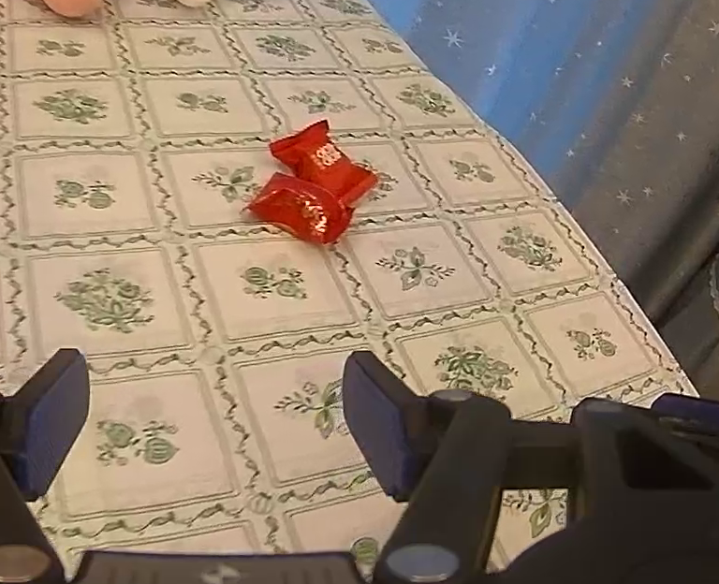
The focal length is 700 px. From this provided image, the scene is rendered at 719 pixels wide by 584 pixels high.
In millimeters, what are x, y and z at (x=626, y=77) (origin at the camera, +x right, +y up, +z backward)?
(497, 364, -1158)

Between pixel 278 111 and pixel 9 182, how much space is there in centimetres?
21.6

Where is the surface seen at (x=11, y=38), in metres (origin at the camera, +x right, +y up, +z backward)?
(-0.279, 0.204, -0.490)

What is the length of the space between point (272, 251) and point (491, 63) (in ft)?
2.36

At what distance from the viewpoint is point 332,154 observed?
46.9 cm

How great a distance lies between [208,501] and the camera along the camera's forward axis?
0.31 m

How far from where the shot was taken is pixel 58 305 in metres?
0.35

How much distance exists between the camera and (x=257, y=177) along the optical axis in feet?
1.55

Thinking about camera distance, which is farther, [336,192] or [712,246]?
[712,246]

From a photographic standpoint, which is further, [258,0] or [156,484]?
[258,0]

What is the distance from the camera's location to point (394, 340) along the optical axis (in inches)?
16.35

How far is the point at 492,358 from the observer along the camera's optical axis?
1.406 ft

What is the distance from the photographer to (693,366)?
1.30 meters

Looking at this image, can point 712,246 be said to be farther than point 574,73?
Yes

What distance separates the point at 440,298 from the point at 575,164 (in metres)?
0.95

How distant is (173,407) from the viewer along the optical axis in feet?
1.11

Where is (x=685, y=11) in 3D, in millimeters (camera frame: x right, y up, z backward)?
(587, 450, -1048)

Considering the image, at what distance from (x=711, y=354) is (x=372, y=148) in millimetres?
1032

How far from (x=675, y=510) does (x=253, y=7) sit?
2.160 ft

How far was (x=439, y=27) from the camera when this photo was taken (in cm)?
99.9

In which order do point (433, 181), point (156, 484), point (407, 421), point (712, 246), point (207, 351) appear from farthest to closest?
point (712, 246) > point (433, 181) > point (207, 351) > point (156, 484) > point (407, 421)

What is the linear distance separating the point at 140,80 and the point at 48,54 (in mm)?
82

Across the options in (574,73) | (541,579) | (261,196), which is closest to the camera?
(541,579)
